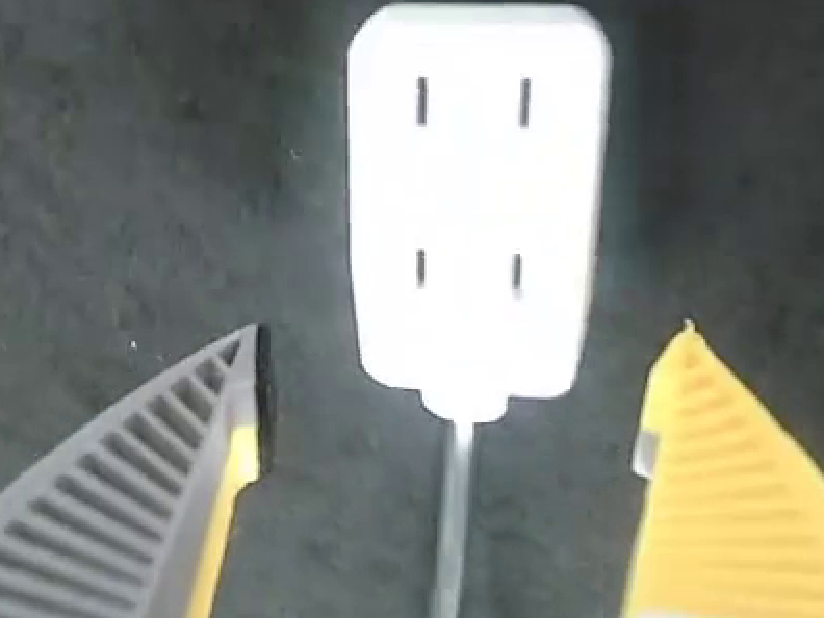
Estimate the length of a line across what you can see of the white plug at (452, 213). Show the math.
Real size ≈ 2.9 cm
Endpoints: (350, 213), (596, 213)
Size in pixels = 596 − 350 = 246 px
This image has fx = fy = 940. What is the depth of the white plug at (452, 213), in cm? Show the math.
Depth = focal length × real size / size in pixels = 940 × 2.9 / 246 = 11.1 cm
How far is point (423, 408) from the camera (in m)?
0.149
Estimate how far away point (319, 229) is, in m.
0.141
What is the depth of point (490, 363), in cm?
11.9
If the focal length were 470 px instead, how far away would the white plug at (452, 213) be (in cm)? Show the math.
Depth = focal length × real size / size in pixels = 470 × 2.9 / 246 = 5.5 cm
